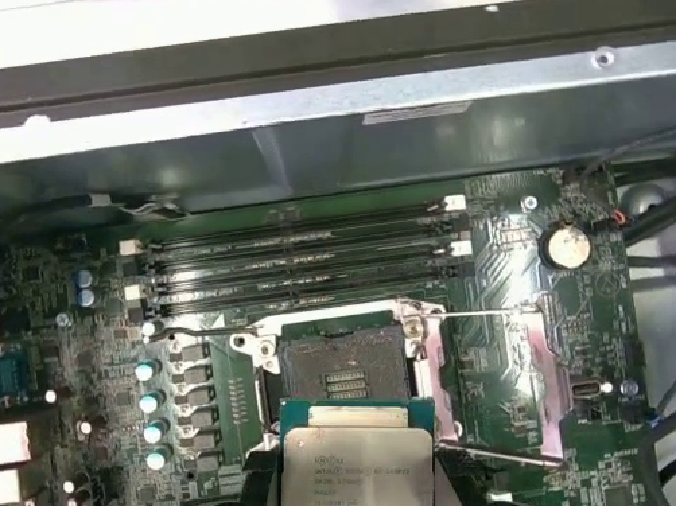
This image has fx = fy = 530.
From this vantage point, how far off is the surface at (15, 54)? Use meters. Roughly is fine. Approximately 0.28 m.
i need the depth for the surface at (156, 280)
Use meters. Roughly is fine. Approximately 0.25 m.
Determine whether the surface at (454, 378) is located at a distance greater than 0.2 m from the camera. Yes.
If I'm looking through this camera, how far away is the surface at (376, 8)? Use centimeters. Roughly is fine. Approximately 28 cm.
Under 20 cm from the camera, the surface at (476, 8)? Yes.
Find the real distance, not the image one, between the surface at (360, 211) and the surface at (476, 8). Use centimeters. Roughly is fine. Approximately 15 cm.
